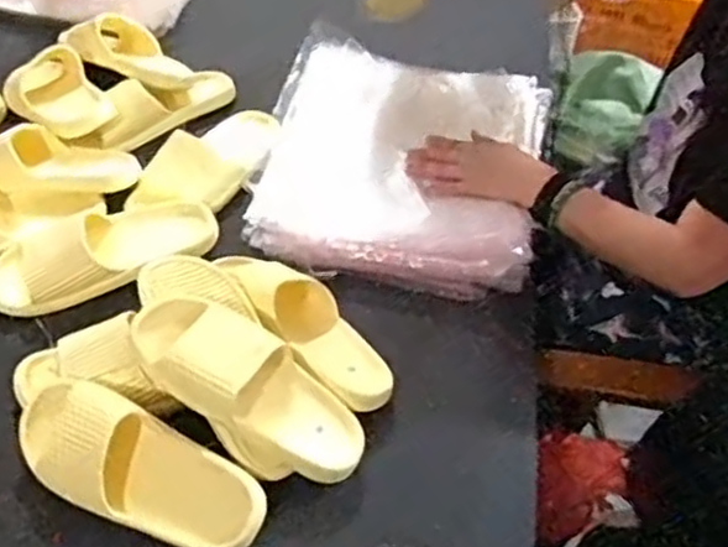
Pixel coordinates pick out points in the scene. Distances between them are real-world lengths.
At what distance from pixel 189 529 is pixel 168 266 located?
25.9 cm

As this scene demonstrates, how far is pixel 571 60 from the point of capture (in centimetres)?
205.6

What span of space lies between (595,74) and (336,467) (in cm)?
156.4

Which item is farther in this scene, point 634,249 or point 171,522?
point 634,249

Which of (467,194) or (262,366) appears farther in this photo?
(467,194)

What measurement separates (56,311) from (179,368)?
0.220m

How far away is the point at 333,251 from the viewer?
0.996 m

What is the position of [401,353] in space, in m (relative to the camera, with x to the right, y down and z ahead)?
(0.045, 0.096, 1.012)

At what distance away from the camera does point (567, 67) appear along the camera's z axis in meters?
2.054

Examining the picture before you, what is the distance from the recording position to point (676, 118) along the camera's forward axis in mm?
1091

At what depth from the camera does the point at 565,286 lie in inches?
49.00

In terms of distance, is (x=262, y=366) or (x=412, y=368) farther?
(x=412, y=368)

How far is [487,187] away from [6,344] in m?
0.626

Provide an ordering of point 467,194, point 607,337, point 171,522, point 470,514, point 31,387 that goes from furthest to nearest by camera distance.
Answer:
1. point 607,337
2. point 467,194
3. point 470,514
4. point 31,387
5. point 171,522

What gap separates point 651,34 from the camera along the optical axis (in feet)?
8.204

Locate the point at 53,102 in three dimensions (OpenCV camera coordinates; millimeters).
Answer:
(-415, -229, 1121)

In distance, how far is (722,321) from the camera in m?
1.130

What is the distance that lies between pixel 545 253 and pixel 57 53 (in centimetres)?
75.9

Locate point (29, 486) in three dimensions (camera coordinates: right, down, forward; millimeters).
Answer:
(-320, 203, 800)

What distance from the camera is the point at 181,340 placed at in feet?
2.631

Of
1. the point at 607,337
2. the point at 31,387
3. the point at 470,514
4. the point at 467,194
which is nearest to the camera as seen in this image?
the point at 31,387

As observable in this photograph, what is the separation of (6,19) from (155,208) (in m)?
0.608

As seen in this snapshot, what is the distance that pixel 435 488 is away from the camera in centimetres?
98.3
